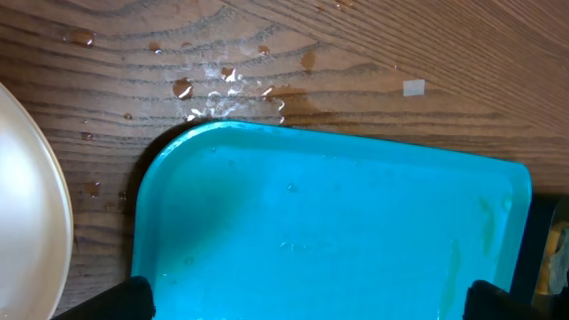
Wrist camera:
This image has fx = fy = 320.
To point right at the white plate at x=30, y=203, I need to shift 12.3 cm left and 0.0 cm up.
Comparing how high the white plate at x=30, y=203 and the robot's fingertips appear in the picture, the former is higher.
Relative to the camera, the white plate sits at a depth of 14.2 cm.
